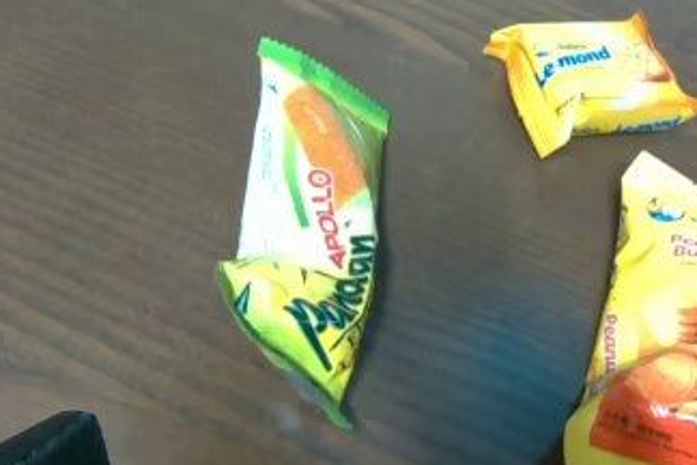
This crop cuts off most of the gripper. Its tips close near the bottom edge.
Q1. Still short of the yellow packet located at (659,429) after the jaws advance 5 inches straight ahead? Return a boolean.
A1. False

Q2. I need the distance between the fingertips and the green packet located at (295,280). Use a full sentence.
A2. The Euclidean distance from the gripper fingertips to the green packet located at (295,280) is 4.2 inches.

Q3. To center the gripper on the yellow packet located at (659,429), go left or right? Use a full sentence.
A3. In this image, the yellow packet located at (659,429) sits on the gripper's right.

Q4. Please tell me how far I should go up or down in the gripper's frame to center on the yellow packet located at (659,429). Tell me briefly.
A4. Move 2.8 inches down.

